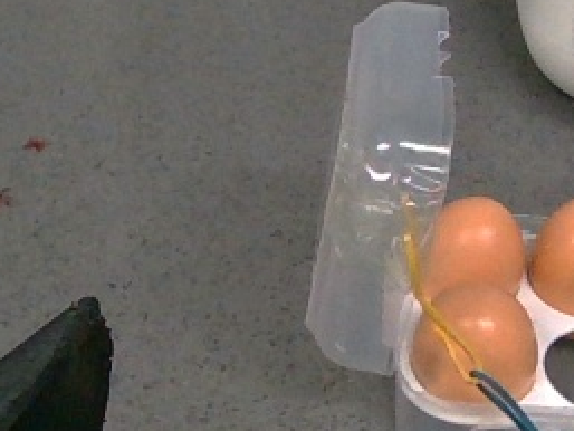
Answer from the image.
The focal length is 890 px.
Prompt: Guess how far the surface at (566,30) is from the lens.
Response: Approx. 45.3 cm.

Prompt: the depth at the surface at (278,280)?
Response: Approx. 38.8 cm.

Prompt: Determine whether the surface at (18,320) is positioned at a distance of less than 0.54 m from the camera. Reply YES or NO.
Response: YES.

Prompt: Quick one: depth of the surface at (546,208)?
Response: Approx. 42.9 cm.

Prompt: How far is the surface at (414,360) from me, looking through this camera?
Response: Approx. 30.1 cm.

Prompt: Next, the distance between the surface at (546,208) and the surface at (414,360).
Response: Approx. 16.2 cm.

